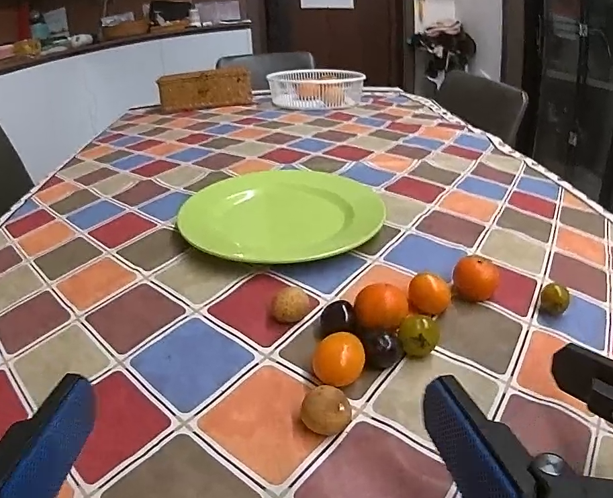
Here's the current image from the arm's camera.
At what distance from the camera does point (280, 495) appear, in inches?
7.3 inches
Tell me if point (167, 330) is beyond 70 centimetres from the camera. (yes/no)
no
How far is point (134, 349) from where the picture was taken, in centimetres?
28.0 centimetres
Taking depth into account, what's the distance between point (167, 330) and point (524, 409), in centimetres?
26.3 centimetres
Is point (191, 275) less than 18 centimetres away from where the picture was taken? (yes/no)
no
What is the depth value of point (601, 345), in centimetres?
27.2 centimetres
